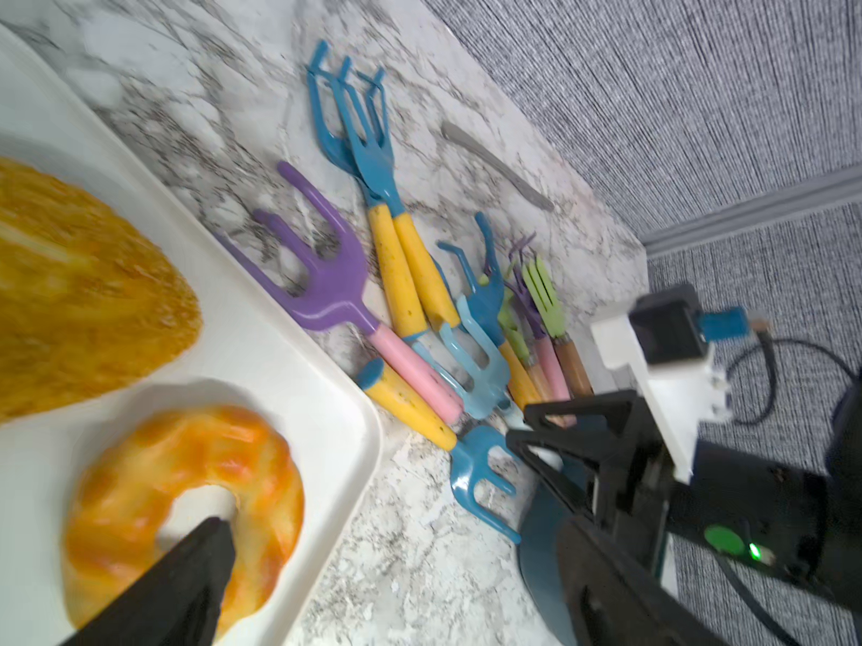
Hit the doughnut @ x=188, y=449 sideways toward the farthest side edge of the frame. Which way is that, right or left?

right

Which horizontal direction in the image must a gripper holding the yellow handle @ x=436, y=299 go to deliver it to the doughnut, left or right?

left

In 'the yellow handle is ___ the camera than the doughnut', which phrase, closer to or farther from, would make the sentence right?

farther from

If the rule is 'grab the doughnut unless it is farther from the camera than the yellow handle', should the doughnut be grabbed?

yes

